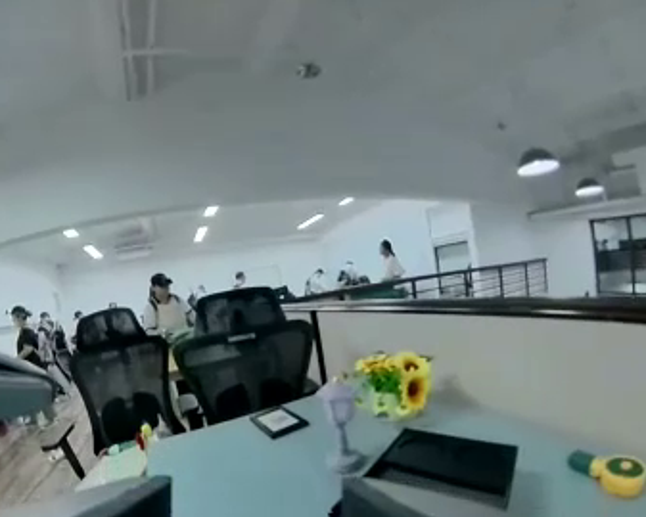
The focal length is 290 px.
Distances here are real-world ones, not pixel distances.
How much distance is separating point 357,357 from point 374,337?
151 millimetres

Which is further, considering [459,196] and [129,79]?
[459,196]

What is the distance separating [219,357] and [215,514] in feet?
2.04

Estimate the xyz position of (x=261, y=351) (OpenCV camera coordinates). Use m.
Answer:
(-0.215, 0.331, 0.980)

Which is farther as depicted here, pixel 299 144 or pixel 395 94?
pixel 395 94

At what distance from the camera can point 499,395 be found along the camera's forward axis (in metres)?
0.65

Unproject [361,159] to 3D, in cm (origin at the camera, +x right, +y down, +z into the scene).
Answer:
(48.1, -120.5, 364.4)

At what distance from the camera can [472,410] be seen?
2.200 ft

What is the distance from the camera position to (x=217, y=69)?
2813 millimetres

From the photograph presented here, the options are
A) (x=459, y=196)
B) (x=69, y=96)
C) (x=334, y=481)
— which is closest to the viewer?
(x=334, y=481)

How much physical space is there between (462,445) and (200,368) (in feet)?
2.81

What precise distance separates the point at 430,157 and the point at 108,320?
4.33 meters

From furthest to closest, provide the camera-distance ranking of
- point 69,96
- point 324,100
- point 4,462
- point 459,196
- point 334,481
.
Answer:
point 459,196 → point 324,100 → point 69,96 → point 4,462 → point 334,481

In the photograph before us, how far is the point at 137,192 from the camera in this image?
244.8 centimetres

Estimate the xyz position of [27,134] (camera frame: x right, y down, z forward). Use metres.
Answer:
(-2.754, -1.459, 1.955)

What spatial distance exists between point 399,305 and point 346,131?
307.7 centimetres

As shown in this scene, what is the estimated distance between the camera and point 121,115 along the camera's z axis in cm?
242.1

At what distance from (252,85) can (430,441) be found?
355.4cm

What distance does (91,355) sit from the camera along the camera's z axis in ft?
3.36

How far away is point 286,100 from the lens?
3.21 m

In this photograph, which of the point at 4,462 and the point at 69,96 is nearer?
the point at 4,462

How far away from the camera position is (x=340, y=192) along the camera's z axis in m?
3.49

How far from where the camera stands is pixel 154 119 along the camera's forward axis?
257.0cm
